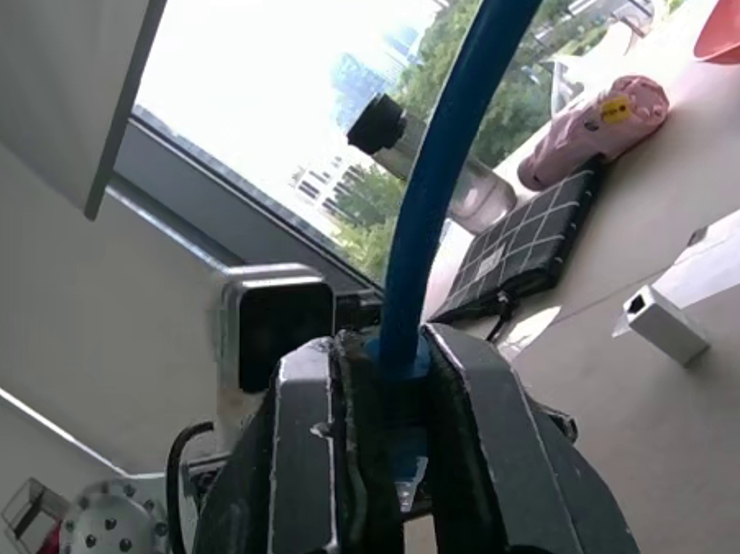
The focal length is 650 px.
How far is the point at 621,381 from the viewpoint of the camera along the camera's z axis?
35.8 centimetres

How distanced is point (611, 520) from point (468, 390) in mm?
19

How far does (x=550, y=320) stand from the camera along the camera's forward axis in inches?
19.34

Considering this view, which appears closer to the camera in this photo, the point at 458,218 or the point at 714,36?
the point at 714,36

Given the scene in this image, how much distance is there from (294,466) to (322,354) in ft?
0.08

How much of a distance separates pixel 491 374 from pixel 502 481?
1.7 cm

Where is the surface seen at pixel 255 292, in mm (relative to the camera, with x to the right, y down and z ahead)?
(-41, 5, 229)

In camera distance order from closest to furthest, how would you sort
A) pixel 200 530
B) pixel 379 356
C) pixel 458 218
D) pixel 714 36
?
pixel 200 530
pixel 379 356
pixel 714 36
pixel 458 218

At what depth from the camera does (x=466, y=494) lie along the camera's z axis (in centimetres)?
6.6

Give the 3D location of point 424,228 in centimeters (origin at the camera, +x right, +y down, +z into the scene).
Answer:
(0.6, -0.6, 7.6)

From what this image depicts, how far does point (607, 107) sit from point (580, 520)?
0.52 m

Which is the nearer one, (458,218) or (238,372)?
(238,372)

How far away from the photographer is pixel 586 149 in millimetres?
561

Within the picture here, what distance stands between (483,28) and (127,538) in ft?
0.90

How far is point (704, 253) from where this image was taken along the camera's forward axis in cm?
36.1

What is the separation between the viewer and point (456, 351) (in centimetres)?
8.6

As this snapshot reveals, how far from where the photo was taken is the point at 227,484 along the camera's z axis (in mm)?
67

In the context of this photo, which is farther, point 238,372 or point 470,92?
point 238,372

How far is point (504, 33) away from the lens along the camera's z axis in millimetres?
69

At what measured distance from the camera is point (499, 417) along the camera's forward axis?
72 mm

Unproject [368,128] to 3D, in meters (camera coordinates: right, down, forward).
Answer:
(-0.003, -0.166, 0.727)

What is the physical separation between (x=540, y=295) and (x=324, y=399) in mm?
475

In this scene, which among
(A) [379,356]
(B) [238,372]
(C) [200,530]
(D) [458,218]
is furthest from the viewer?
(D) [458,218]
